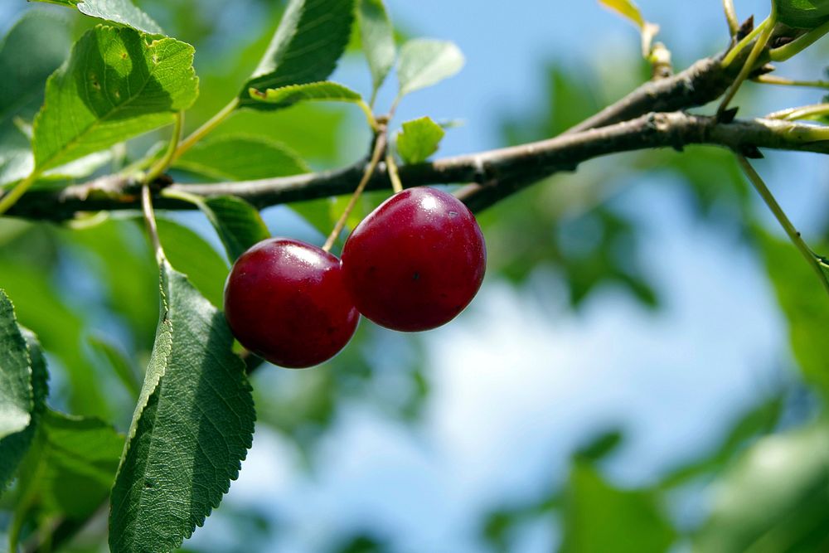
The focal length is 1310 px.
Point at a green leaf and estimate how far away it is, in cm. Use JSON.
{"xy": [112, 94], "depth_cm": 19.4}
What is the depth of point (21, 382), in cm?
17.3
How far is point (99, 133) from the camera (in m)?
0.20
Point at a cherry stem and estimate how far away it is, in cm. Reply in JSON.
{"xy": [359, 189], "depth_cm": 20.4}
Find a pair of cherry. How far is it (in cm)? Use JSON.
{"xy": [366, 279], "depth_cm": 18.5}
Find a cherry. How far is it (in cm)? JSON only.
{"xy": [414, 260], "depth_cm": 18.3}
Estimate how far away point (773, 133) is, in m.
0.18
